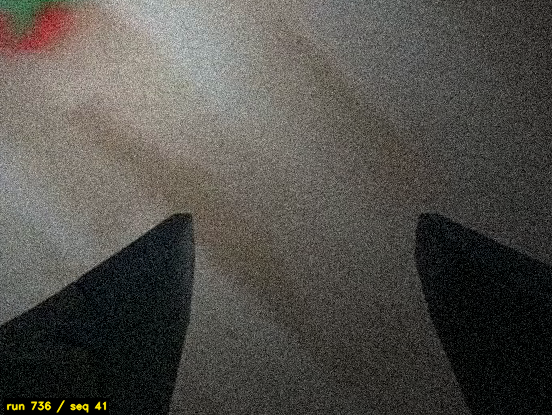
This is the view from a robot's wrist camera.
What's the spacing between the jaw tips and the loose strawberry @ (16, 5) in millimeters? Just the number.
131

